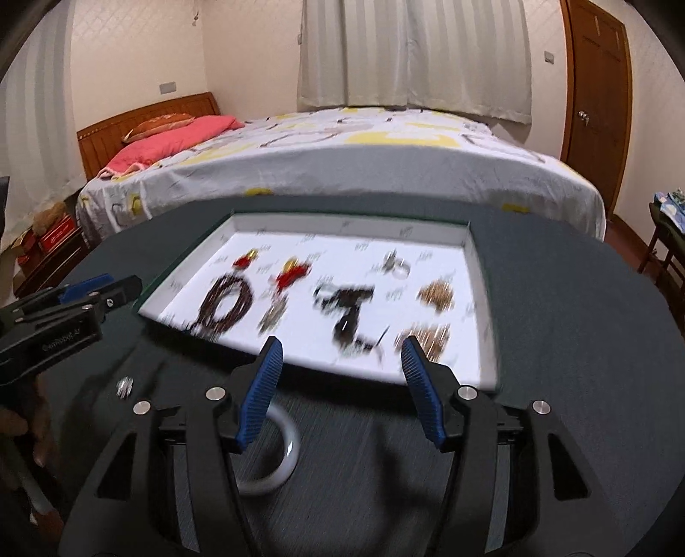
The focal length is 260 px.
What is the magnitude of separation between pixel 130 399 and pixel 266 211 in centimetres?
28.9

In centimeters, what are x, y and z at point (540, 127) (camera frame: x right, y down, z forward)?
(145.3, -109.3, 128.7)

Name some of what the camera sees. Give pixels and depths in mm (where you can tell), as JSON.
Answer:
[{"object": "shallow white cardboard tray", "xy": [479, 274], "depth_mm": 227}, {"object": "silver ring", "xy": [396, 265]}, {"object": "white smooth bangle", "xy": [281, 454]}, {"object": "black beaded strand", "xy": [349, 313]}, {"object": "dark red beaded necklace", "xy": [224, 306]}]

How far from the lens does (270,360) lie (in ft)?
0.324

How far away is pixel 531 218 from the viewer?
0.400 m

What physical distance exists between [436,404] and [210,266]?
316 millimetres

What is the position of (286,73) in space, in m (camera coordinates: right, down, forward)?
(-0.423, -1.536, 1.541)

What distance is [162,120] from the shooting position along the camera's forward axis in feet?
3.359

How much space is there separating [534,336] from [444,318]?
9.3 cm

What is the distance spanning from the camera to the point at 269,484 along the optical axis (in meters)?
0.120

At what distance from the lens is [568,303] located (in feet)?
0.712

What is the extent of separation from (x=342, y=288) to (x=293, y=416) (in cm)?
12.4

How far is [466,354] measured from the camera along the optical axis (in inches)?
7.36

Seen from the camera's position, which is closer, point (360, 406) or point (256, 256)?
point (360, 406)

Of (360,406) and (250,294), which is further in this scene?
(250,294)

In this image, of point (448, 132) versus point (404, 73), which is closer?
point (448, 132)

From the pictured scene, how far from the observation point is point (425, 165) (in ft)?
1.542

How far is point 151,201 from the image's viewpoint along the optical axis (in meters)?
0.680
